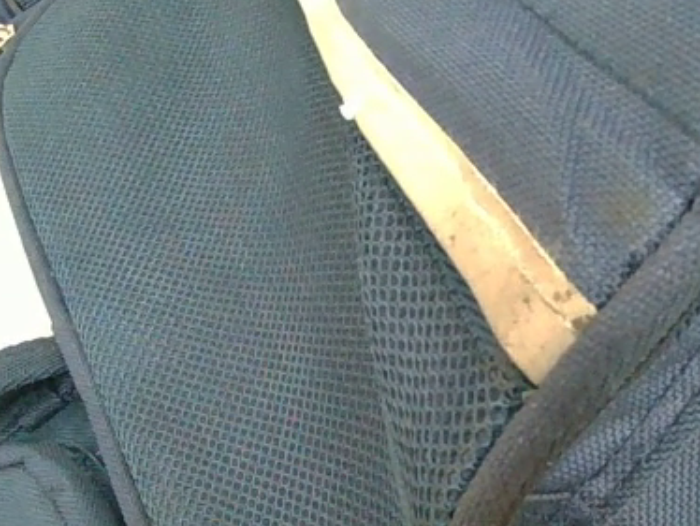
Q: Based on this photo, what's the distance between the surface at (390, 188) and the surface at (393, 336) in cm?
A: 2.0
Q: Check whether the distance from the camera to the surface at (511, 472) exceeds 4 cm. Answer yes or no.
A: Yes.
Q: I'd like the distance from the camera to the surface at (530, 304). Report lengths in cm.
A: 7.9
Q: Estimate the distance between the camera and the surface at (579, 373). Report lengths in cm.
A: 7.4
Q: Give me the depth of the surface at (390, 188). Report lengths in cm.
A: 9.6
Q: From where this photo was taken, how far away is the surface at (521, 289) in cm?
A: 8.0
